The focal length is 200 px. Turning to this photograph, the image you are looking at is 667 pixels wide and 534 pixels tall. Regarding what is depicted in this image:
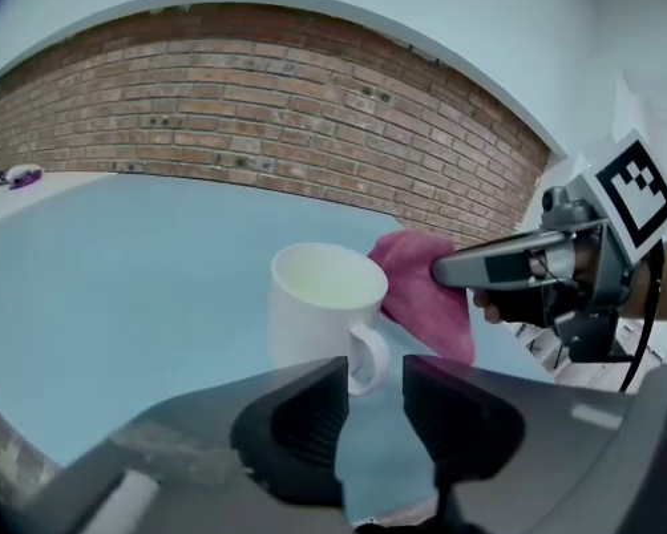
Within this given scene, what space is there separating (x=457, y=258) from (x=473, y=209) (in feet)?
3.065

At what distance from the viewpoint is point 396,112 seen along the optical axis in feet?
1.949

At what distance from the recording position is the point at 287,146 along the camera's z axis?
643 millimetres

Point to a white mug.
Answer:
[324,310]

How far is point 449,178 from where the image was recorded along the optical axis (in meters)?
0.733

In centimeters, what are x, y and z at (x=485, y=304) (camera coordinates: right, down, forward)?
(13.5, 3.7, 14.9)

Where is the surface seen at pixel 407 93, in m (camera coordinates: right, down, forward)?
(0.247, -0.640, 0.556)

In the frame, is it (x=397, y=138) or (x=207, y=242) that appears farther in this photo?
(x=397, y=138)

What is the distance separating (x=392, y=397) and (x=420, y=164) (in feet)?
2.677

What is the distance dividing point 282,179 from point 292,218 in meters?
0.287

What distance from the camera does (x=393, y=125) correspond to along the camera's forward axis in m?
0.619

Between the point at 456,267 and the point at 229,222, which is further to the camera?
the point at 229,222

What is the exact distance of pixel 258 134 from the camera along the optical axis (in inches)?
24.13

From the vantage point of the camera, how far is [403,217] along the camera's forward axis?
0.813 metres

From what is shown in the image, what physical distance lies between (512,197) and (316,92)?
1.074 metres

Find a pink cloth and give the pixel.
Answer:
[423, 287]

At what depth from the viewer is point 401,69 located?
0.509 metres

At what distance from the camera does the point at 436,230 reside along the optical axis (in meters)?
0.859

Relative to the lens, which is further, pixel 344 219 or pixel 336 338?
pixel 344 219
